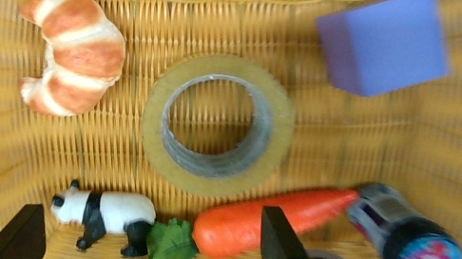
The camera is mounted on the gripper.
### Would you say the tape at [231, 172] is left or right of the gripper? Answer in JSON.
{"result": "right"}

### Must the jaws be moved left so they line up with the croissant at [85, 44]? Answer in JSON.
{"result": true}

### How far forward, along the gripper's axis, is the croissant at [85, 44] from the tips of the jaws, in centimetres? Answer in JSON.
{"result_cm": 11.3}

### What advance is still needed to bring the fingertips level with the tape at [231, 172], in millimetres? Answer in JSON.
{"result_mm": 127}

